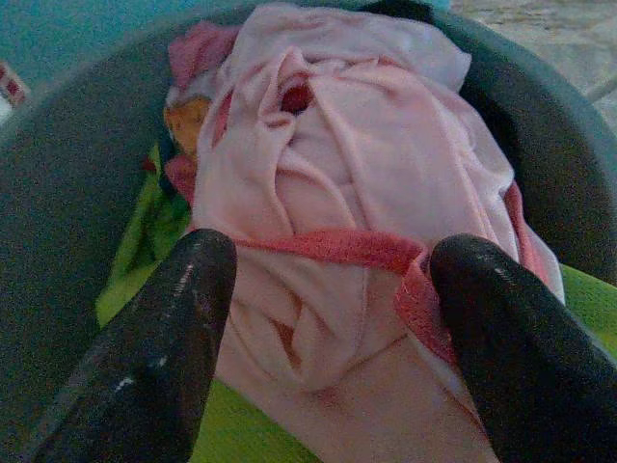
**From the viewpoint of this shot, is the bundled pink cloth at (337, 202) under 20 cm away? (Y/N)**
Y

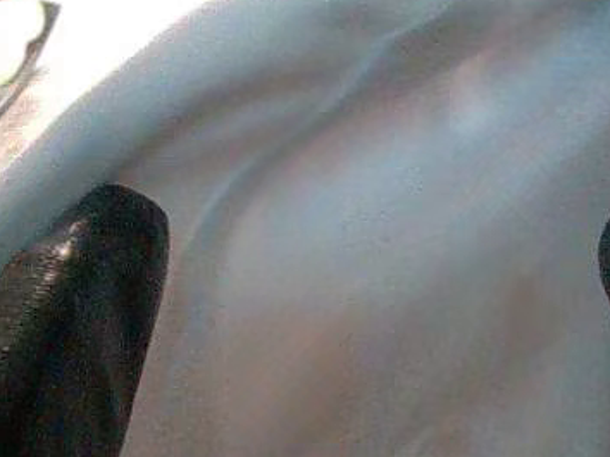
**From the viewpoint of this shot, is the surface at (219, 56) under 14 cm away? (Y/N)**
Y

